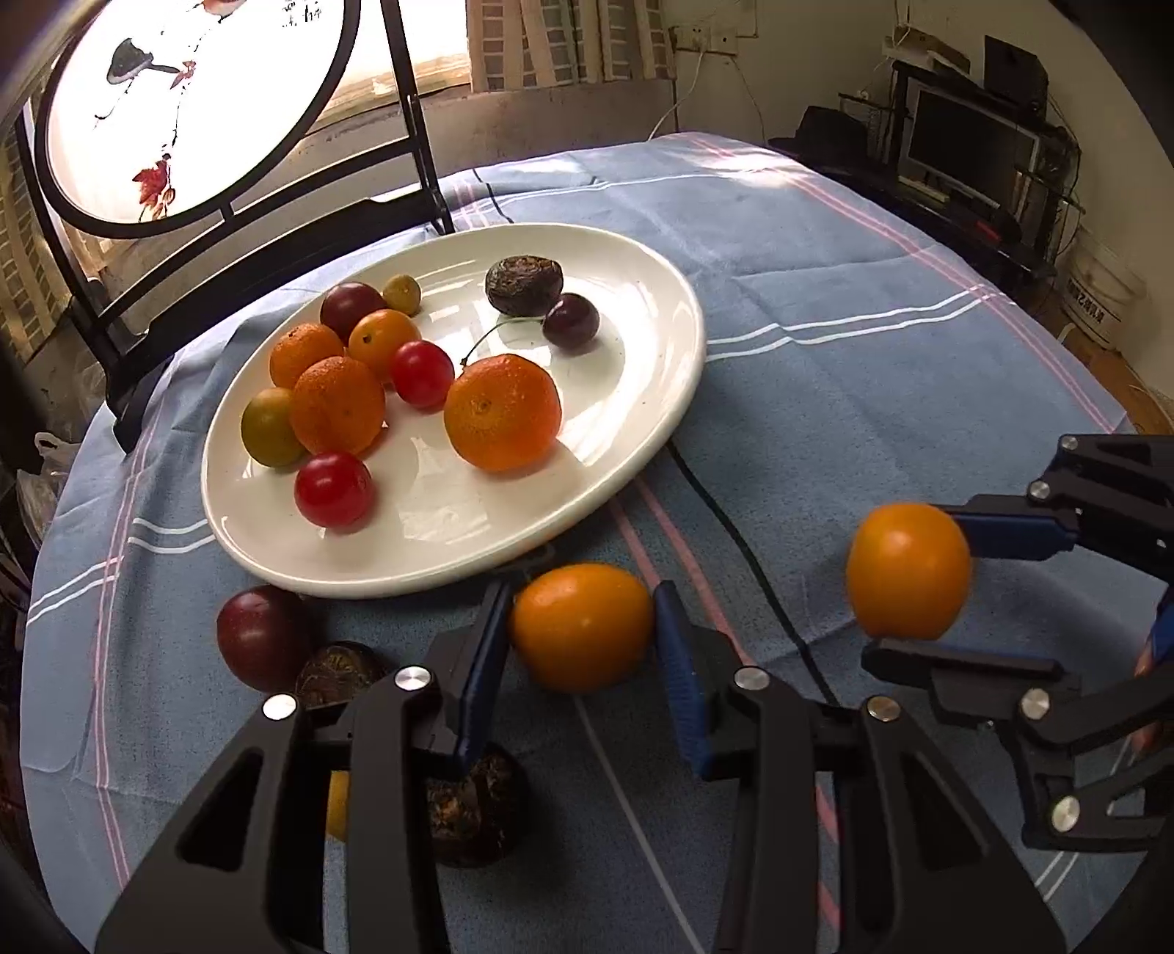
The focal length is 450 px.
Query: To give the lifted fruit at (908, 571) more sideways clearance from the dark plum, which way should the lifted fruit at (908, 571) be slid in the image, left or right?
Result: right
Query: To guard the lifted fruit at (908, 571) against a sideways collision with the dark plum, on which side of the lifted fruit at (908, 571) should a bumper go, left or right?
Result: left
